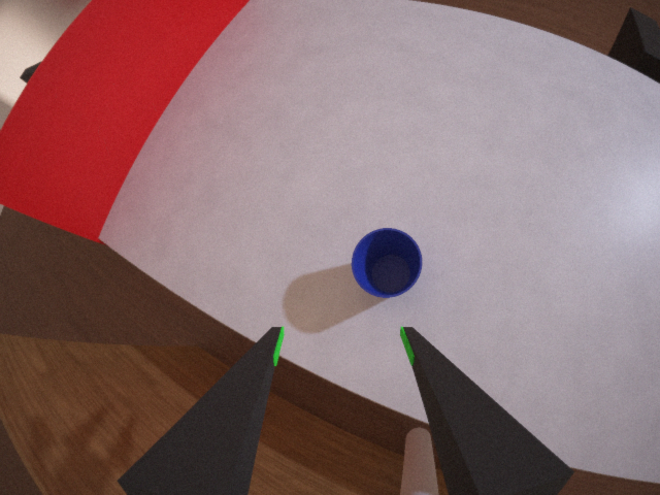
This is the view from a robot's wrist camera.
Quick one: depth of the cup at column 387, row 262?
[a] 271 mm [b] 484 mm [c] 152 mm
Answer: b
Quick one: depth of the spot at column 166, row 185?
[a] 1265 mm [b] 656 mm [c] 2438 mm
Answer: b
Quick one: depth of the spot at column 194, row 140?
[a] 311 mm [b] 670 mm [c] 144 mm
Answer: b
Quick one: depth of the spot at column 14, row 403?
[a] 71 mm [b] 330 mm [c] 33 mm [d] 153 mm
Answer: b
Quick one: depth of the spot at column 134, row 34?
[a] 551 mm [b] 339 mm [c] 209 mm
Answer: a
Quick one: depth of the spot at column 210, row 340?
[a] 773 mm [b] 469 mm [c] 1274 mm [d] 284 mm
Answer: c
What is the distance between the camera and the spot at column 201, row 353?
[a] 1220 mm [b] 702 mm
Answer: a
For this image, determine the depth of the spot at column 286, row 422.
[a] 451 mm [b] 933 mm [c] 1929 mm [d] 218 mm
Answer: b
